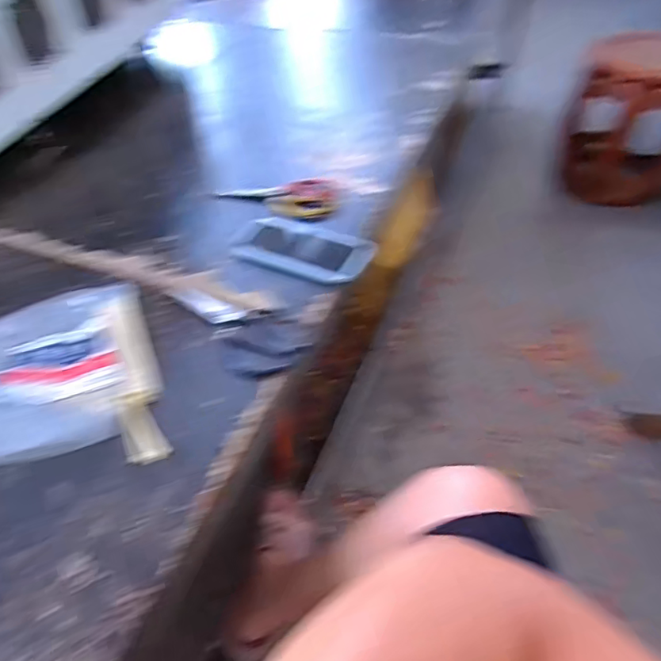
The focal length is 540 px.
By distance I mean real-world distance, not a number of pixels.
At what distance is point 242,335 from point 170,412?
0.398 ft

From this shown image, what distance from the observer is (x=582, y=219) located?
6.760ft

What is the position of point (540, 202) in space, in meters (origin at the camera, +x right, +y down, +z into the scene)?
(0.794, -0.489, 2.193)

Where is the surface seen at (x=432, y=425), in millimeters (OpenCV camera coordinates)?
(206, 200, 1159)

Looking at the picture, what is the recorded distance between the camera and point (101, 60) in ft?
3.49

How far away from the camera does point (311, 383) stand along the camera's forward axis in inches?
48.68

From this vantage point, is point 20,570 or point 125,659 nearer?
point 125,659

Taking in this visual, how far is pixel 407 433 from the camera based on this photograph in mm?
1163

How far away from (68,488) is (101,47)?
93.3cm

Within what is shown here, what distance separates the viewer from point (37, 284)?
799mm

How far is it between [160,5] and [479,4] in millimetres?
1196

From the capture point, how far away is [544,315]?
2.43 metres

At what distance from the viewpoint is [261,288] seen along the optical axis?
0.69m

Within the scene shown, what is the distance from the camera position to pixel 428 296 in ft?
4.11

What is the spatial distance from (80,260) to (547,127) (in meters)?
1.82

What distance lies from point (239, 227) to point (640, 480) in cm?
86.2

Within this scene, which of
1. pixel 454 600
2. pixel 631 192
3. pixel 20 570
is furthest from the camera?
pixel 631 192

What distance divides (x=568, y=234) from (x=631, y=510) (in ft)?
4.45

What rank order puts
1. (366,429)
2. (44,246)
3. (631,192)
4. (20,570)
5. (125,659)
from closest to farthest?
1. (125,659)
2. (20,570)
3. (44,246)
4. (366,429)
5. (631,192)

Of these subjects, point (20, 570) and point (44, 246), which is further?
point (44, 246)

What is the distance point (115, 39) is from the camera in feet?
3.57

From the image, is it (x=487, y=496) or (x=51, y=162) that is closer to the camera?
(x=487, y=496)

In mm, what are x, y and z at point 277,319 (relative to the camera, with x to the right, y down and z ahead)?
(-66, -12, 634)
